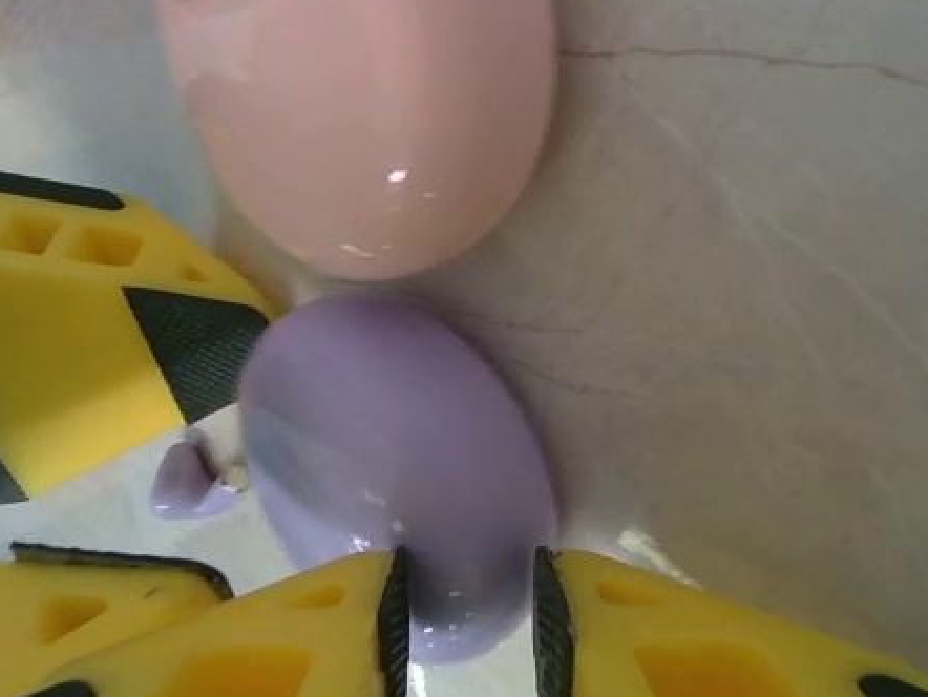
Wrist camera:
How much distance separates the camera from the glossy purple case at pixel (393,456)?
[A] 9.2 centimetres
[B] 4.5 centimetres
A
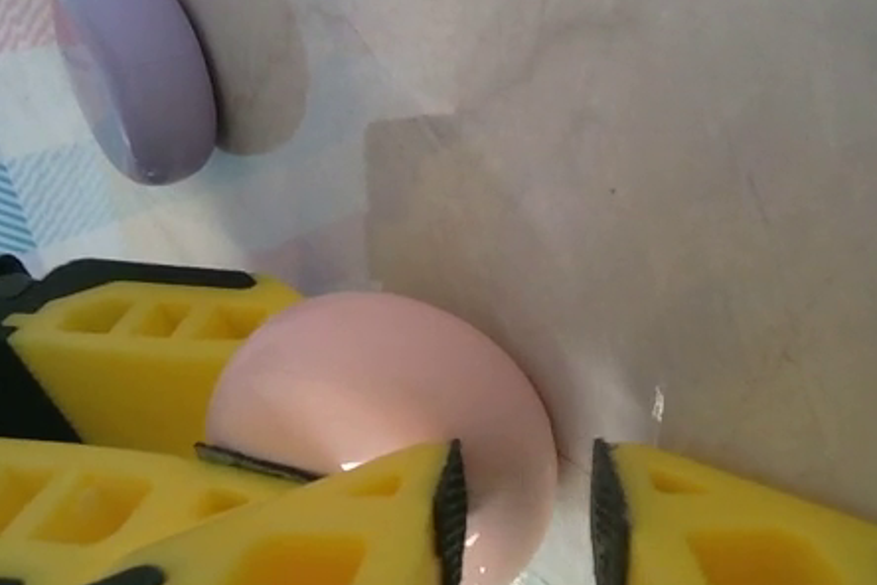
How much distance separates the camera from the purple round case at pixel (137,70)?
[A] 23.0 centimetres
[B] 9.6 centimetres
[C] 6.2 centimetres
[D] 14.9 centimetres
D
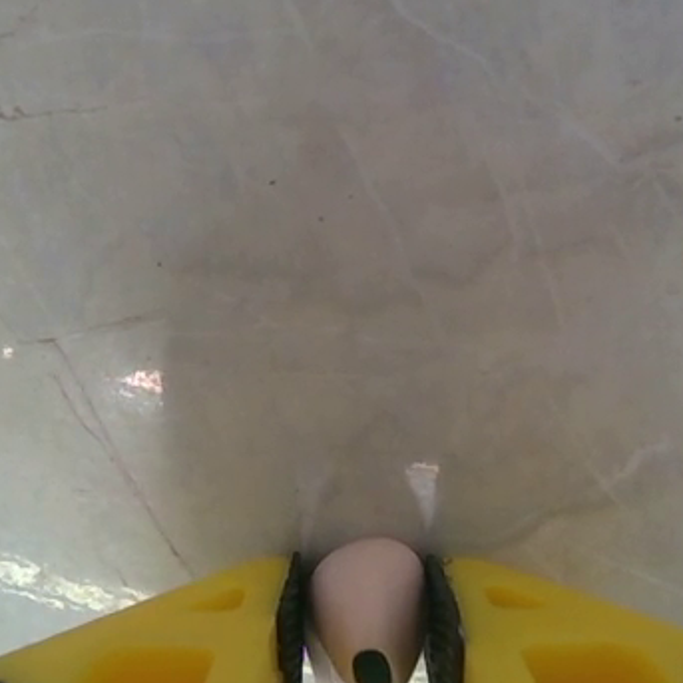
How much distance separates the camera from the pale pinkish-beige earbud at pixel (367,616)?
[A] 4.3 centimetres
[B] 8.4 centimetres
B
